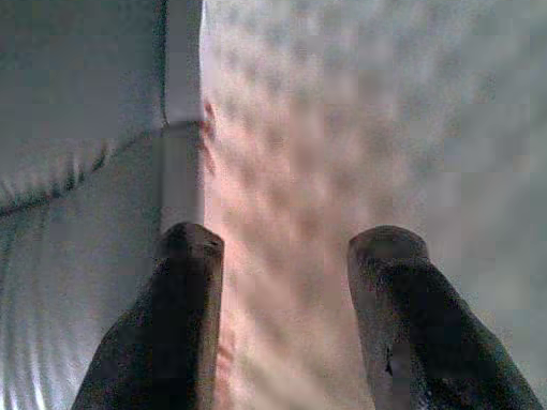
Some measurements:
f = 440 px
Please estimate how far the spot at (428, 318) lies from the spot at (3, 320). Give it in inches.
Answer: About 13.9 in.
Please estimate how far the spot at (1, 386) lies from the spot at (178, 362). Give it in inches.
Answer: About 13.3 in.
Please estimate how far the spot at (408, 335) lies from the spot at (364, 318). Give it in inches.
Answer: About 1.0 in.
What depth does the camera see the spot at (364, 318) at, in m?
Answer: Depth: 0.093 m.
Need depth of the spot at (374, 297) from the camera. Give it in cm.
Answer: 8.4 cm or so.
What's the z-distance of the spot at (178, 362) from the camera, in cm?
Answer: That's 5.9 cm.
